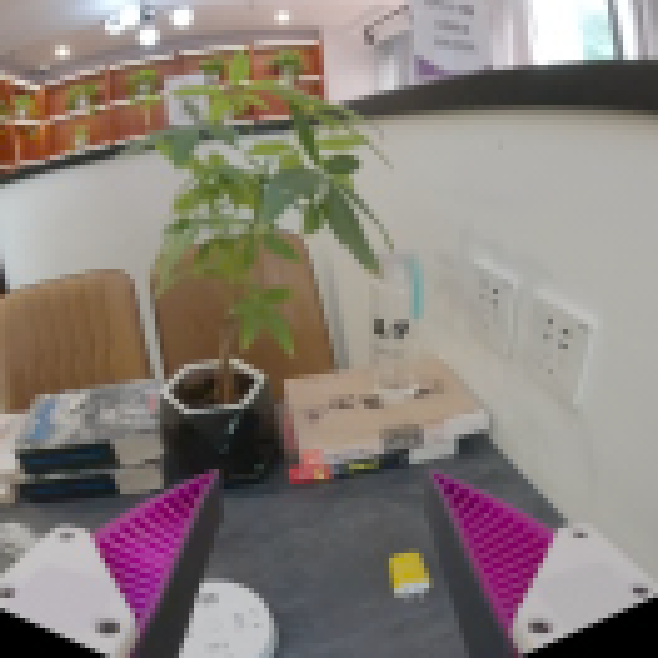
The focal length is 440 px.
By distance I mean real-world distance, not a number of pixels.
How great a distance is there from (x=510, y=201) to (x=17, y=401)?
3.649 ft

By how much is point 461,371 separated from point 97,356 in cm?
80.9

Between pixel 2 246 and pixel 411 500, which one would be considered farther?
pixel 2 246

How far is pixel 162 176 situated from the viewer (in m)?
1.344

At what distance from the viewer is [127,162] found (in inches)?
50.69

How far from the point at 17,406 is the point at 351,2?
12.785ft

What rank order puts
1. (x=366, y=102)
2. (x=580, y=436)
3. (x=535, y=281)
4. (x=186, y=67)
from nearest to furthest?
(x=580, y=436) < (x=535, y=281) < (x=366, y=102) < (x=186, y=67)

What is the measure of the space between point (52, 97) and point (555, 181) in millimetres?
5134

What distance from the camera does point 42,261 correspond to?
1323 millimetres

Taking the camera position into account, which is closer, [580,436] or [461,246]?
[580,436]

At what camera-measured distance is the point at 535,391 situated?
1.430 ft

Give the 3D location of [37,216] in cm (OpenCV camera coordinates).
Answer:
(-103.5, -38.8, 126.0)

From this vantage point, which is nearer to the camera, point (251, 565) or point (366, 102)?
point (251, 565)

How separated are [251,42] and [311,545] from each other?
4.797 metres

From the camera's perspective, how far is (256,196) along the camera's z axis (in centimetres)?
44.3

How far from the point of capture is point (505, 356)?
18.91 inches

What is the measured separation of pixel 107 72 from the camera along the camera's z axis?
3.594 m

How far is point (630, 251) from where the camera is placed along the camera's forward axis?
27.6 cm

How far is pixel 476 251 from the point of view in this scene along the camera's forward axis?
507mm

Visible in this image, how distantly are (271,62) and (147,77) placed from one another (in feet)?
4.431

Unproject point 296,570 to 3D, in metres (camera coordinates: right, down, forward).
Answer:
(-0.030, 0.241, 0.386)

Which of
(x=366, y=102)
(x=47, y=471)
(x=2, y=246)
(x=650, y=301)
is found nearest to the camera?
(x=650, y=301)

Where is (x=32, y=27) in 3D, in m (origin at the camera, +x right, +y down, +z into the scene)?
(-2.149, -2.166, 1.981)
